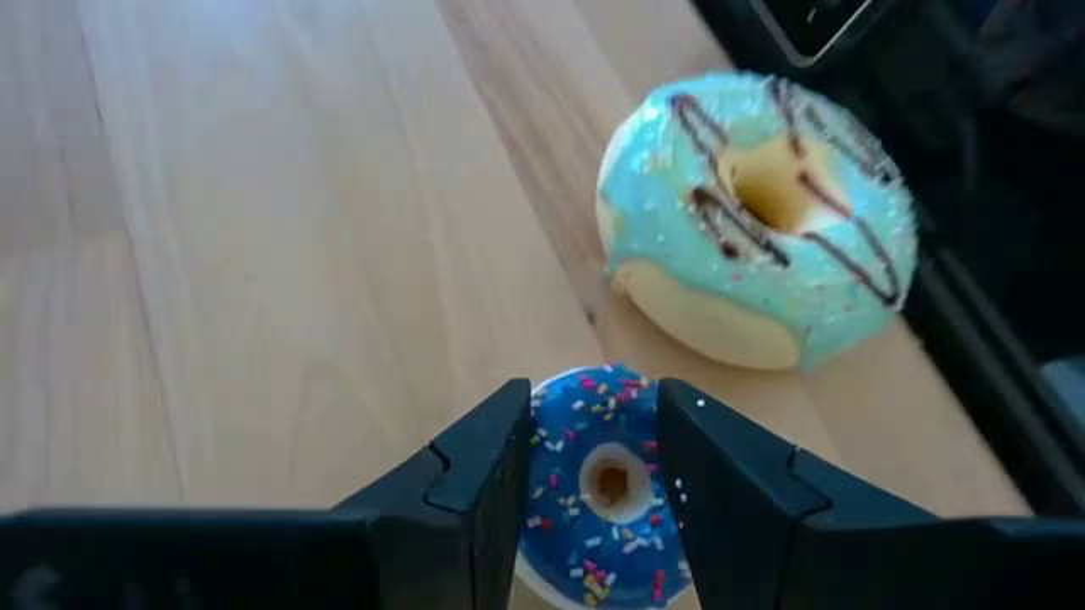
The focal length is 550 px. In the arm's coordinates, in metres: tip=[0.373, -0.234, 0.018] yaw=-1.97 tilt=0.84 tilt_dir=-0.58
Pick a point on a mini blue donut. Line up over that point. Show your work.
Mini blue donut: at (597, 519)
Where the gripper would land: (595, 410)
Error right in the image: about 0.000 m
Error up in the image: about -0.021 m
Image right, in the arm's axes = (cos(yaw), sin(yaw)) = (cos(-1.97), sin(-1.97)) = (-0.389, -0.921)
Image up, in the arm's axes = (-sin(yaw), cos(yaw)) = (0.921, -0.389)
Move = error right * image right + error up * image up = 0.000 * (-0.389, -0.921) + (-0.021) * (0.921, -0.389) = (-0.019, 0.008) m
New position = tip + move = (0.373, -0.234) + (-0.019, 0.008) = (0.354, -0.226) m
Distance to move = sqrt((-0.019)^2 + 0.008^2) = 0.021 m
Lined up before the move (within 0.02 m)? 0.021 >= 0.02, so no
